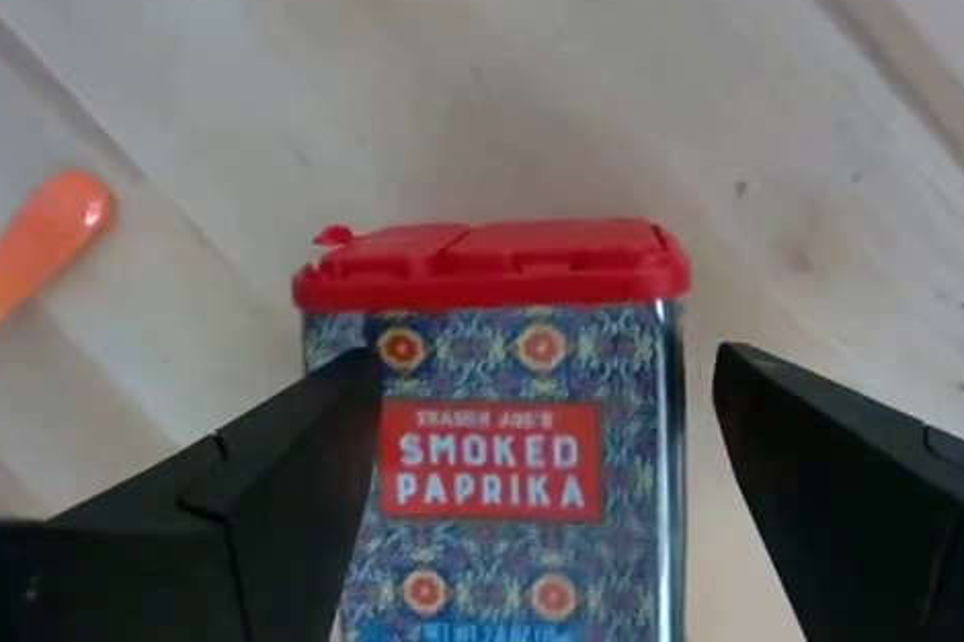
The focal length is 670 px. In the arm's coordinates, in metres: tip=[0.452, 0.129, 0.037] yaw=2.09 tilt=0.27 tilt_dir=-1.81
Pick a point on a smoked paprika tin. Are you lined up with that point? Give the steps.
Smoked paprika tin: at (513, 314)
Going straight down, the gripper lands at: (562, 382)
Offset right in the picture ≈ -0.008 m
Offset up in the picture ≈ 0.013 m
Picture right, in the arm's axes = (cos(yaw), sin(yaw)) = (cos(2.09), sin(2.09)) = (-0.496, 0.868)
Picture up, in the arm's axes = (-sin(yaw), cos(yaw)) = (-0.868, -0.496)
Move = offset right × picture right + offset up × picture up = -0.008 × (-0.496, 0.868) + 0.013 × (-0.868, -0.496) = (-0.007, -0.013) m
Goal = tip + move = (0.452, 0.129) + (-0.007, -0.013) = (0.445, 0.116) m
Distance to move = √((-0.007)² + (-0.013)²) = 0.015 m
Lined up (within 0.02 m)? 0.015 < 0.02, so yes
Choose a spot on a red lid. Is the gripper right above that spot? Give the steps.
Red lid: at (591, 261)
Going straight down, the gripper lands at: (562, 382)
Offset right in the picture ≈ 0.004 m
Offset up in the picture ≈ 0.021 m
Picture right, in the arm's axes = (cos(yaw), sin(yaw)) = (cos(2.09), sin(2.09)) = (-0.496, 0.868)
Picture up, in the arm's axes = (-sin(yaw), cos(yaw)) = (-0.868, -0.496)
Move = offset right × picture right + offset up × picture up = 0.004 × (-0.496, 0.868) + 0.021 × (-0.868, -0.496) = (-0.020, -0.007) m
Goal = tip + move = (0.452, 0.129) + (-0.020, -0.007) = (0.432, 0.122) m
Distance to move = √((-0.020)² + (-0.007)²) = 0.021 m
Lined up (within 0.02 m)? 0.021 ≥ 0.02, so no
